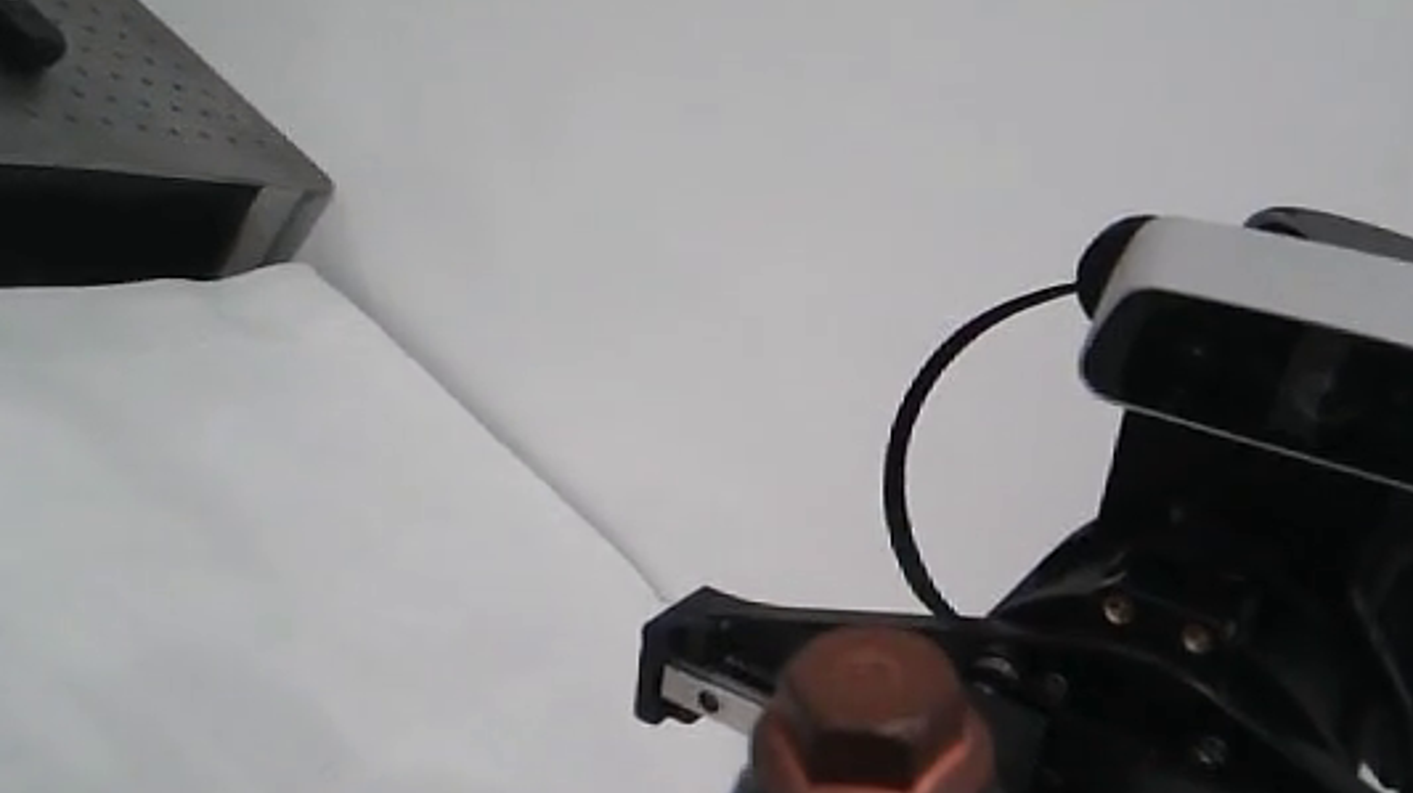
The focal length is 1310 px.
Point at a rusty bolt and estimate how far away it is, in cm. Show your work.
Position in the image: (868, 735)
Opposite edges: (754, 733), (987, 733)
Size in pixels = 987 - 754 = 233 px
Real size: about 1.8 cm
Depth = focal length * real size / size in pixels = 1310 * 1.8 / 233 = 10.1 cm
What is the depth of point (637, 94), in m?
0.769
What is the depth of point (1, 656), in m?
0.478
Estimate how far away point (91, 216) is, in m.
0.693
